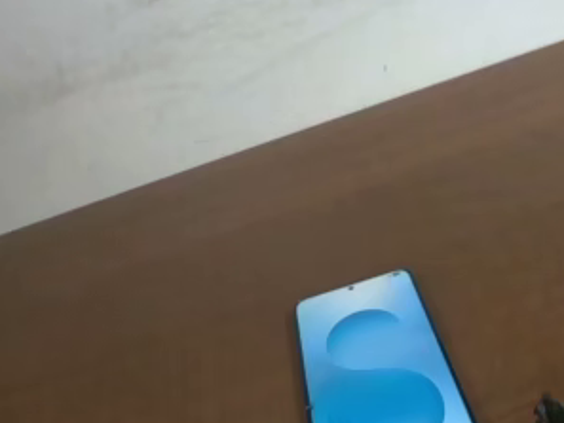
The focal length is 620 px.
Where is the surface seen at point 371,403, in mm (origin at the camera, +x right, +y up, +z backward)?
(44, -95, -307)

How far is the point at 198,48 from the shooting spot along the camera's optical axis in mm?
580

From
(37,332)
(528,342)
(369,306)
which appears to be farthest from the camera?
(37,332)

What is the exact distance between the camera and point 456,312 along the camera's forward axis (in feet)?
1.140

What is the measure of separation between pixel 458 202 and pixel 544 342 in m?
0.146

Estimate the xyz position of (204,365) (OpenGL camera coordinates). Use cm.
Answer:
(-4.8, -9.4, -37.6)

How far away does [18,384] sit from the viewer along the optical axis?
0.419m

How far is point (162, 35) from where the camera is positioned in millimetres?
570

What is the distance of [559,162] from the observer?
439 mm

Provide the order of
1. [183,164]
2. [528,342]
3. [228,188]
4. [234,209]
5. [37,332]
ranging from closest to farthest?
[528,342] → [37,332] → [234,209] → [228,188] → [183,164]

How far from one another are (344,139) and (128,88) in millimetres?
213

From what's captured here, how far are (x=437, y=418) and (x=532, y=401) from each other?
0.044m

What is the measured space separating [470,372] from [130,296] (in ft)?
0.863

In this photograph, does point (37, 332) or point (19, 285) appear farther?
point (19, 285)

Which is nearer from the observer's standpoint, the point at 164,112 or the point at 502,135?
the point at 502,135

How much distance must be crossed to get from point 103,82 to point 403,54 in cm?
29.1

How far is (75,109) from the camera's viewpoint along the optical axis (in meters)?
0.595

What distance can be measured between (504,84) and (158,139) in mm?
336

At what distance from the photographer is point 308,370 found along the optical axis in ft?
1.112

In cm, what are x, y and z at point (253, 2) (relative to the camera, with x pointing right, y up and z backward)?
(-2.7, 19.2, -56.5)

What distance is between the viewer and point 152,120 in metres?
0.609

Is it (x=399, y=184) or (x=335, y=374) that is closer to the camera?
(x=335, y=374)

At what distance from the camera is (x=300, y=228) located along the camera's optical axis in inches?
18.65
